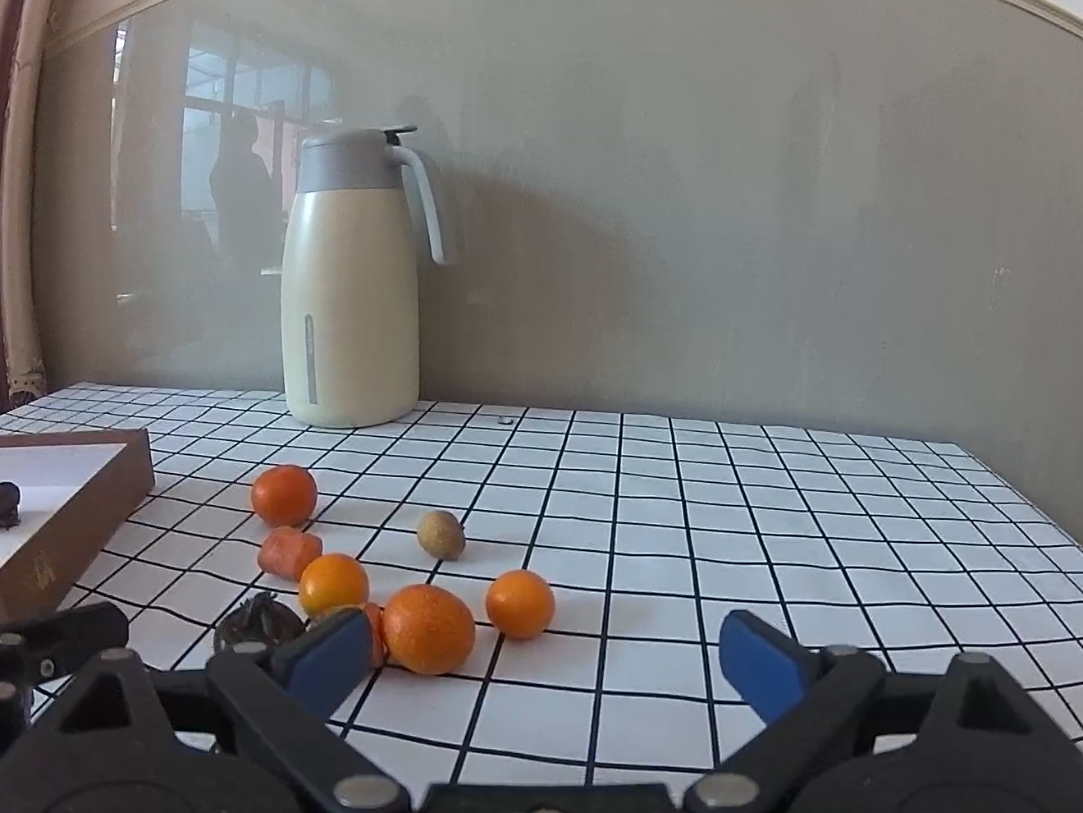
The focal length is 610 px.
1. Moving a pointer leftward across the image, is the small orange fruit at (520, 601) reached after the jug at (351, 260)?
no
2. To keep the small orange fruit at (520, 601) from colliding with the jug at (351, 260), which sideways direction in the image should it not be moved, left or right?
left
